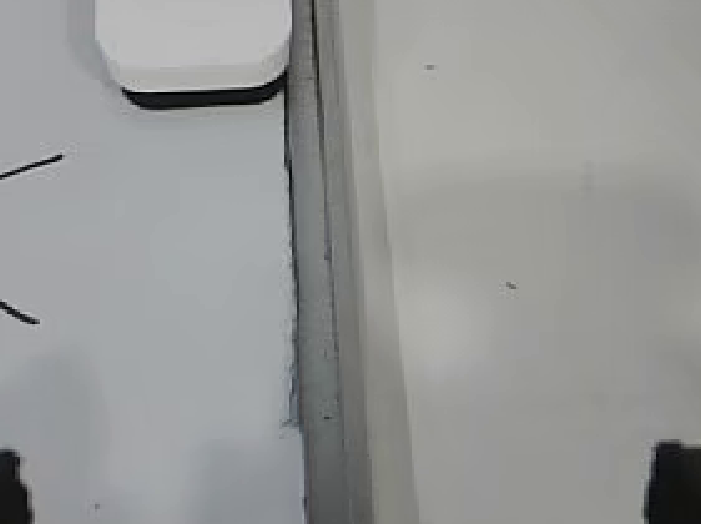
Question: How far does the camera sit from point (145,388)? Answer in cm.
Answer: 33.7 centimeters

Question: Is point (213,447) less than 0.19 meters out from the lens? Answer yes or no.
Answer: no

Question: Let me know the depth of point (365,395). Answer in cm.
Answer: 34.6 centimeters

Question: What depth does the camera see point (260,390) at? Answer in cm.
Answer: 33.6 centimeters

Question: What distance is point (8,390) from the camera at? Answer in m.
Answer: 0.336 meters

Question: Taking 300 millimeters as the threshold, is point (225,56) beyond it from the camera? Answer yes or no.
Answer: yes

